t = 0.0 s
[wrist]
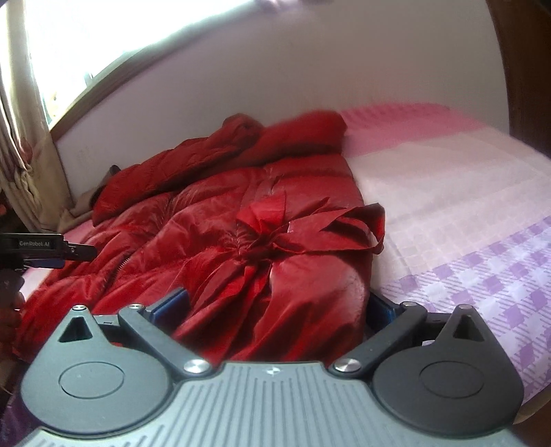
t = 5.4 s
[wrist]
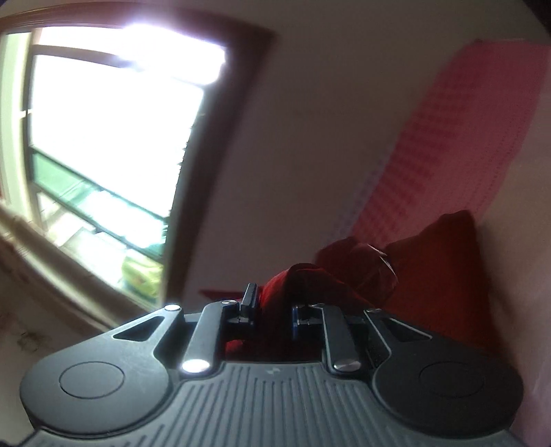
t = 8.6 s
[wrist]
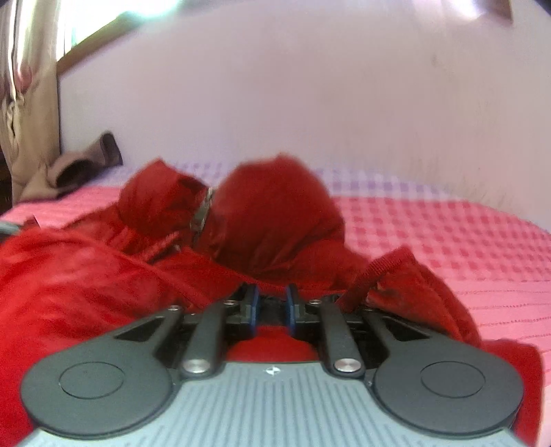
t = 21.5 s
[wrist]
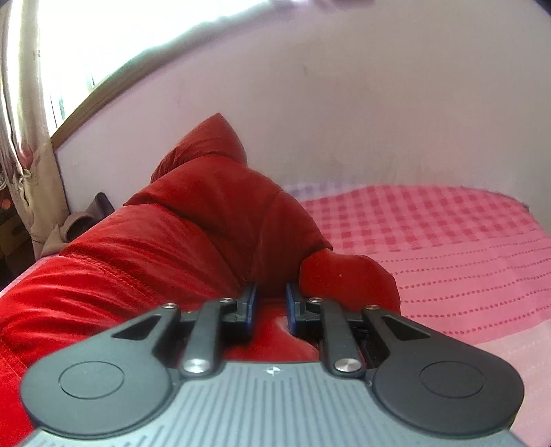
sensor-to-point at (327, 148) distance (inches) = 15.9
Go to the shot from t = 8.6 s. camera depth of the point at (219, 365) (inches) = 2.4
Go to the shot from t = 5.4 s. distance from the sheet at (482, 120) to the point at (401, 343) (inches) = 13.9
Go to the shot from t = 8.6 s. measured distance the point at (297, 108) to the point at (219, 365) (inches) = 14.9
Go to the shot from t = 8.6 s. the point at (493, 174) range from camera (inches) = 11.2
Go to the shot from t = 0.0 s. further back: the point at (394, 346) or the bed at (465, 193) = bed at (465, 193)
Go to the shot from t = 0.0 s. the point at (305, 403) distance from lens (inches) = 1.8
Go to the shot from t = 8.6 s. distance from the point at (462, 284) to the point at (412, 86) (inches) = 10.6
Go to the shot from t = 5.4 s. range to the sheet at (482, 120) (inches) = 9.4
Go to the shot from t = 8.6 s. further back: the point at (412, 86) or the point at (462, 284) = point at (412, 86)
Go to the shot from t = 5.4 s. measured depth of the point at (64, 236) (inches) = 40.3
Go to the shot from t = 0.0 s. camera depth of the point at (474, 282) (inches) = 5.2
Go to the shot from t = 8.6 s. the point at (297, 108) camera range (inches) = 14.2
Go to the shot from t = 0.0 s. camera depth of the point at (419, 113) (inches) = 18.2
